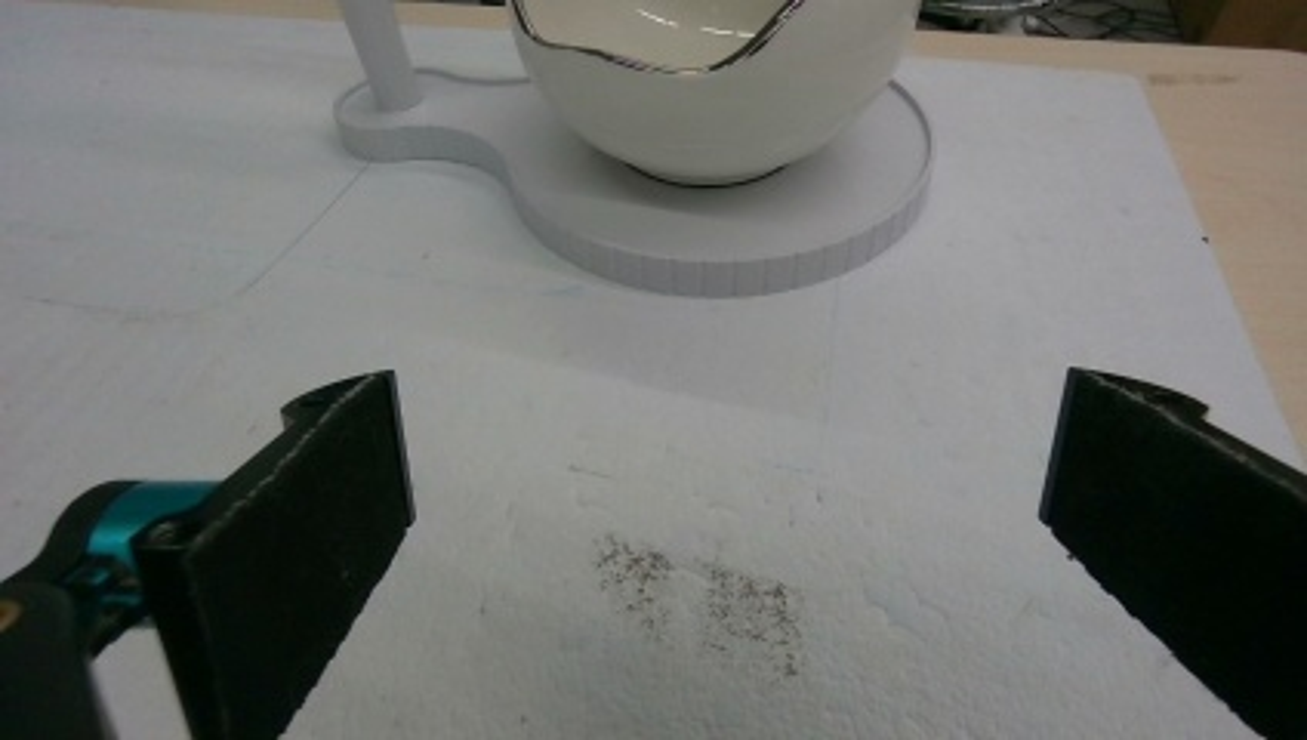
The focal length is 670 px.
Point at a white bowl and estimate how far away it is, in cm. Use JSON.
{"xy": [710, 87], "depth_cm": 18.6}
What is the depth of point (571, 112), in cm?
21.5
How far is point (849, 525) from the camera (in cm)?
17.0
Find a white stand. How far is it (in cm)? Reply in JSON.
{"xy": [775, 235], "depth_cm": 22.7}
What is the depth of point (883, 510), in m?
0.17
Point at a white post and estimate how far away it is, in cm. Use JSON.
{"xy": [393, 100], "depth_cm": 29.1}
